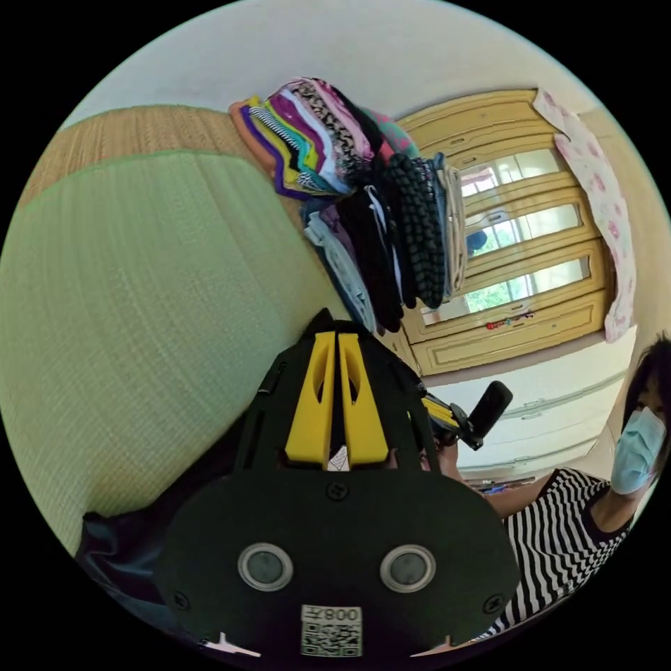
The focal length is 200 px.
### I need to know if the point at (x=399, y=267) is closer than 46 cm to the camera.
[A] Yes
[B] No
B

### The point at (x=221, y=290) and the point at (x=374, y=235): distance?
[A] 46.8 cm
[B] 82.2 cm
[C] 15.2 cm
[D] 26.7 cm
A

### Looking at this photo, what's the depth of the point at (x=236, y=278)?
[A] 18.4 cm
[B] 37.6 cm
B

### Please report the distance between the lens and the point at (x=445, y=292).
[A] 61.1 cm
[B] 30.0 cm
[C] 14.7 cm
A

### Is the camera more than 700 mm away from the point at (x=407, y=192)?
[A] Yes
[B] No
B

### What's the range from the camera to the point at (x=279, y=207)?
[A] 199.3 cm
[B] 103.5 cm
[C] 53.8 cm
C

